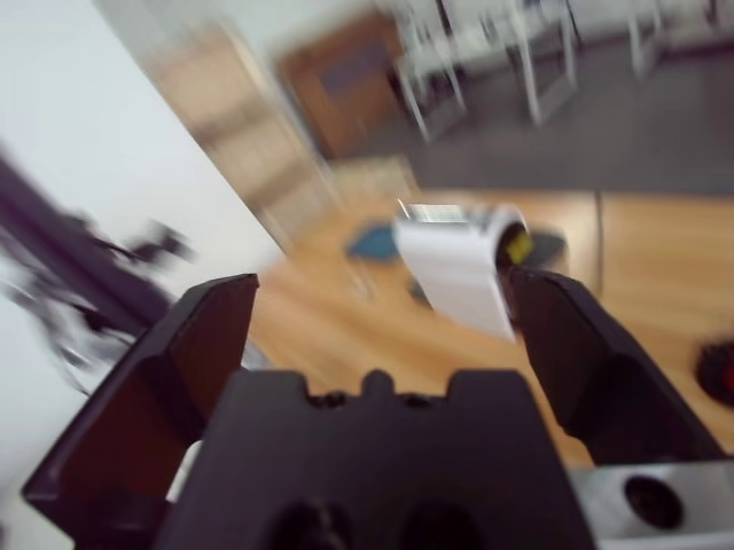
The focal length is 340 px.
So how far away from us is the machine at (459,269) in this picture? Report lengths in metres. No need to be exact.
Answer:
~0.53 m
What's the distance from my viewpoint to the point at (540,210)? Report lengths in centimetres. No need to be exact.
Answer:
~85 cm
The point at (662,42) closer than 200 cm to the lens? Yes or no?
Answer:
No
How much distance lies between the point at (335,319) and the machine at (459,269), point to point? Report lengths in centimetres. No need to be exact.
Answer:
~43 cm
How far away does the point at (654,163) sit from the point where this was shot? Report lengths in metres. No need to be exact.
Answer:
~1.97 m
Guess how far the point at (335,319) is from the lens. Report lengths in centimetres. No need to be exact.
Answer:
~88 cm
